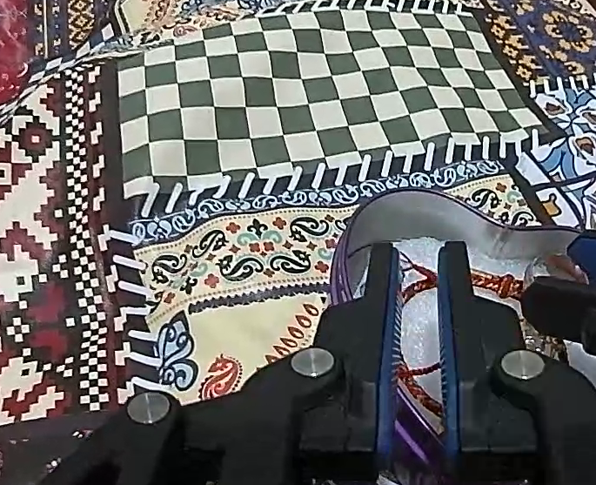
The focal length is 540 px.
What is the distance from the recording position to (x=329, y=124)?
23.6 centimetres

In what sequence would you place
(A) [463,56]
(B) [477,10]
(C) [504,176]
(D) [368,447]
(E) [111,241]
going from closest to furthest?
(D) [368,447] → (E) [111,241] → (C) [504,176] → (A) [463,56] → (B) [477,10]

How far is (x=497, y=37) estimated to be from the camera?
286mm

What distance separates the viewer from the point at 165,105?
221 mm

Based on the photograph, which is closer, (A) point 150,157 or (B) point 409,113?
(A) point 150,157

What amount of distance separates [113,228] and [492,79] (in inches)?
8.06

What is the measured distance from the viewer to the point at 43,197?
21.1cm

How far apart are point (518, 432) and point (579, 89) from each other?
0.26 metres

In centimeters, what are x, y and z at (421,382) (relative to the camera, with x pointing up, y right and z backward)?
(-3.9, 3.2, -14.0)

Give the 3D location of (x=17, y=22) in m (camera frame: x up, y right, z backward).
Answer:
(0.175, -0.265, -0.408)

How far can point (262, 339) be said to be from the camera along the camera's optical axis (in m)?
0.17

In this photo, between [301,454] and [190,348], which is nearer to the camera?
[301,454]

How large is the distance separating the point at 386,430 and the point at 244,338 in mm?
99

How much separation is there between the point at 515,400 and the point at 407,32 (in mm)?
237

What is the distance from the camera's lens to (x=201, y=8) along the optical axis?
366mm

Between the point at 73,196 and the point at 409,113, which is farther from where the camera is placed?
the point at 409,113

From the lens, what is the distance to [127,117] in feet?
0.72

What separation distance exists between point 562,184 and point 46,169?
9.19 inches

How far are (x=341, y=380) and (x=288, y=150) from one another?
0.16 m

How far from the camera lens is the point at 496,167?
8.94 inches

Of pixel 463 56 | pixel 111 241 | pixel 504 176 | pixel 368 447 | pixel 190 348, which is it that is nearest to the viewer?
pixel 368 447

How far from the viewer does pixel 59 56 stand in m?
0.41

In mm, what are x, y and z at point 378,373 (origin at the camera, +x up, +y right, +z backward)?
(-21, 12, -83)
